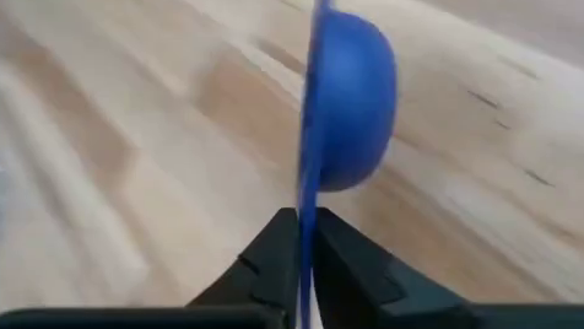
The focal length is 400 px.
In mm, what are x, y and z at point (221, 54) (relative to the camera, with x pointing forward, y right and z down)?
(198, -36, -55)

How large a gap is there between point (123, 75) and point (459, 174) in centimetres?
20.0

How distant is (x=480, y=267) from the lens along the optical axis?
131mm

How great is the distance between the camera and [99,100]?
0.25 metres

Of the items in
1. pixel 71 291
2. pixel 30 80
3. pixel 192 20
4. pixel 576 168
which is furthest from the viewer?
pixel 30 80

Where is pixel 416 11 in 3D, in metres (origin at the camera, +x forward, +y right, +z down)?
(0.148, 0.046, -0.056)

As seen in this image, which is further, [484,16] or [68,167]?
[68,167]

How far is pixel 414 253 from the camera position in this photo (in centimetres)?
14.2

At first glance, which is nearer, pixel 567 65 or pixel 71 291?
pixel 567 65

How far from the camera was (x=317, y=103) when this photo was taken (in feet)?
0.31

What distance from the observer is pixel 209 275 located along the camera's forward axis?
19.1cm

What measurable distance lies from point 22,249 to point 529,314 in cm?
34.6

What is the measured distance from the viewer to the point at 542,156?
0.12 m

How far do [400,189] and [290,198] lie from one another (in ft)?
0.15

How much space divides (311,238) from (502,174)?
0.239 ft

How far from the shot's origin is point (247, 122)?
7.30 inches

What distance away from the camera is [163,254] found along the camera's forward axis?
208 mm

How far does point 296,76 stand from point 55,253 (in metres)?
0.21

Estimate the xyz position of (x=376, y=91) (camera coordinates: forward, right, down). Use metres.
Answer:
(0.099, 0.021, -0.018)

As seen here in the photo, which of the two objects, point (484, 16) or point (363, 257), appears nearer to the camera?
point (363, 257)

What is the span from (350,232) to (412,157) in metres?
0.07

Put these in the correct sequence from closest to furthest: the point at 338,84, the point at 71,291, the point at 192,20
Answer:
the point at 338,84
the point at 192,20
the point at 71,291

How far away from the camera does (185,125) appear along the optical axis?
0.21m
